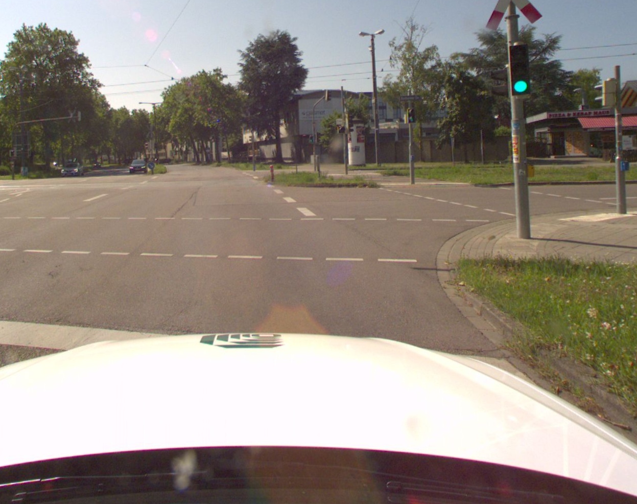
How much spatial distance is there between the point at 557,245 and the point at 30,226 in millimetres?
9988

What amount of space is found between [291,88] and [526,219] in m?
55.1

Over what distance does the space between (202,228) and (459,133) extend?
37.1 metres

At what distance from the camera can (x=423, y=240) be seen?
28.6ft

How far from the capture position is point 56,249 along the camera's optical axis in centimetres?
777

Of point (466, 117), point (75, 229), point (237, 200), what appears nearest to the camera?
point (75, 229)

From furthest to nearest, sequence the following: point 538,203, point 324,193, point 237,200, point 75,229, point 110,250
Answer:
1. point 324,193
2. point 237,200
3. point 538,203
4. point 75,229
5. point 110,250

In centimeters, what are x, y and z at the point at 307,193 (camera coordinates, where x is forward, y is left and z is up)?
(1727, 41, 196)

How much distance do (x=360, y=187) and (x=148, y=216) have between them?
9.42 m

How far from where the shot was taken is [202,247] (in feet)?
26.2

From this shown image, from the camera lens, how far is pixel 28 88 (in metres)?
51.1

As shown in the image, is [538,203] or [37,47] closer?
[538,203]

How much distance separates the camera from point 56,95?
50.6m

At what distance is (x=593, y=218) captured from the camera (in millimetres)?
11376

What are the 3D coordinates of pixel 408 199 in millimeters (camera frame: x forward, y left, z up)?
(15089, -2561, 1536)

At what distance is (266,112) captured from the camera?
6294 centimetres

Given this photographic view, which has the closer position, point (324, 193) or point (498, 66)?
point (324, 193)

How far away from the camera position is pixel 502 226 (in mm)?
10203

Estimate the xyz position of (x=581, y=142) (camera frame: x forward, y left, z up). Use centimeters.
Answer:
(4555, -2200, 939)

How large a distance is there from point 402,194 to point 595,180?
719 cm

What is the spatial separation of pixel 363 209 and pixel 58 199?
461 inches

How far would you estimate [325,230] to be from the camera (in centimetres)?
966
